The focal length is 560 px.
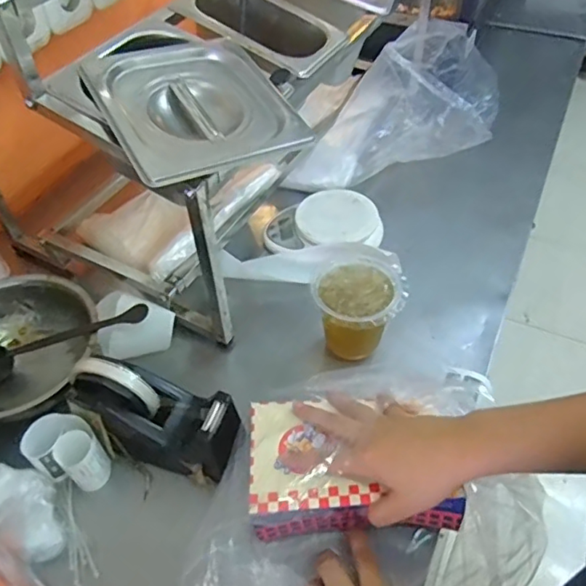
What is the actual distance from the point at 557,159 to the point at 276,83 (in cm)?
195.6

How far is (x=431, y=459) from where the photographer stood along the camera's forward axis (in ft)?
1.36

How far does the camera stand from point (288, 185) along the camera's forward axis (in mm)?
813

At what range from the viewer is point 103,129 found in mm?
482

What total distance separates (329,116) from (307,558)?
62.3 centimetres

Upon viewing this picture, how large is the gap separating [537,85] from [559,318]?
3.114 ft

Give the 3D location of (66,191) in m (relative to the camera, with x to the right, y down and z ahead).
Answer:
(-0.424, -0.190, 1.045)

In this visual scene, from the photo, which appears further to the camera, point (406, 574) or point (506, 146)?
point (506, 146)

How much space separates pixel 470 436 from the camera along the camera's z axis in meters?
0.41

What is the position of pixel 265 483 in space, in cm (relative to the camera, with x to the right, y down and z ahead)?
(-2.4, 16.1, 47.1)

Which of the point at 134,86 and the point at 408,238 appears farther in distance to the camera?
the point at 408,238

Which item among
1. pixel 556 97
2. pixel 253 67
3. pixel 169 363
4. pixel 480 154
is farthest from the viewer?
pixel 556 97

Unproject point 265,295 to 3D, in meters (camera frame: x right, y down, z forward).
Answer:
(-0.035, 0.003, 0.689)

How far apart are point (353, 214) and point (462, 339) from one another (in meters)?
0.21

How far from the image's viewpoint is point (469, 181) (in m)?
0.81

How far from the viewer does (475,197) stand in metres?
0.80

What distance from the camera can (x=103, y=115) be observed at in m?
0.48

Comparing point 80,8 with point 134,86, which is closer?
point 134,86

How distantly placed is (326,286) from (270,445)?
0.555 feet

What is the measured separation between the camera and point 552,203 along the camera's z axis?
2.03 metres

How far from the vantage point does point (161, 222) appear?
0.75 meters

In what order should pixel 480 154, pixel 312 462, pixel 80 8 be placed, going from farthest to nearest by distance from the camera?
1. pixel 480 154
2. pixel 80 8
3. pixel 312 462

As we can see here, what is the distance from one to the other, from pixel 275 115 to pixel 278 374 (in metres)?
0.27
